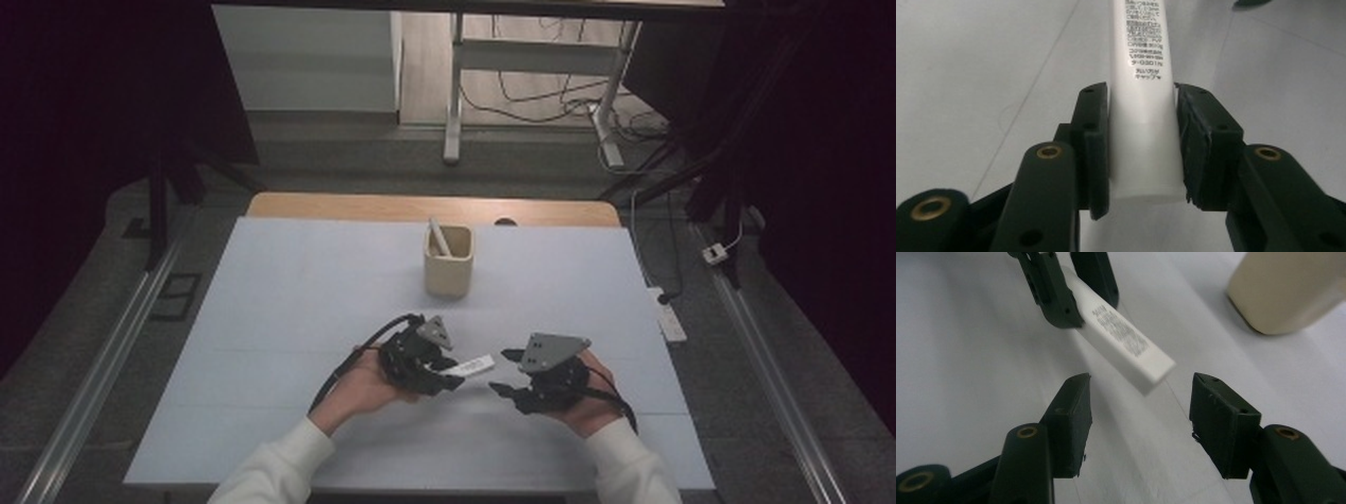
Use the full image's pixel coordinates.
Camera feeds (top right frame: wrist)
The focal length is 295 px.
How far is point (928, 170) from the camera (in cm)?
14.0
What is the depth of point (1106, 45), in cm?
17.0
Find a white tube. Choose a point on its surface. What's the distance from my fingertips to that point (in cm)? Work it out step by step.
Where the fingertips would meet: pixel (1135, 124), depth ≈ 10.8 cm
White tube: pixel (1140, 76), depth ≈ 8.6 cm
Forward = object depth − fingertip depth = 8.6 − 10.8 = -2.2 cm
Right of the fingertips ≈ 0.1 cm
Down from the fingertips ≈ -1.3 cm
Distance = √(forward² + right² + down²) = √((-2.2)² + 0.1² + (-1.3)²) = 2.6 cm
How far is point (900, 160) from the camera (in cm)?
14.0
